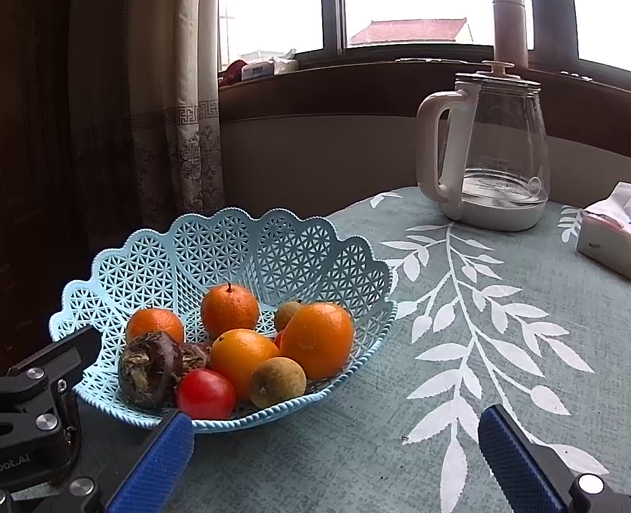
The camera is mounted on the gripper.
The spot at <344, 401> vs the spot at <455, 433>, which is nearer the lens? spot at <455, 433>
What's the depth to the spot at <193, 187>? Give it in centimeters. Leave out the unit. 91.6
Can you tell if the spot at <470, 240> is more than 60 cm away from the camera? no
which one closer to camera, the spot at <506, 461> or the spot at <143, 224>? spot at <506, 461>
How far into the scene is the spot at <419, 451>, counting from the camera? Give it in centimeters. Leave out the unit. 15.6
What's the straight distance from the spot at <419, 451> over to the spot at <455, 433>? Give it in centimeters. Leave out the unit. 2.3
